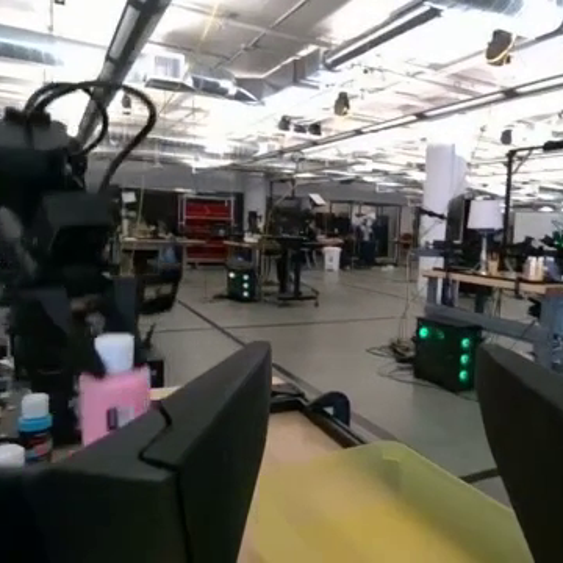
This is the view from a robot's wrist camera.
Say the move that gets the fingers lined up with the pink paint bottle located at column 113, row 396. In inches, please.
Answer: About 7 inches left and 6 inches down.
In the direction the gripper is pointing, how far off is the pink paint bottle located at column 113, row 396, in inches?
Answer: Looks like 9 inches.
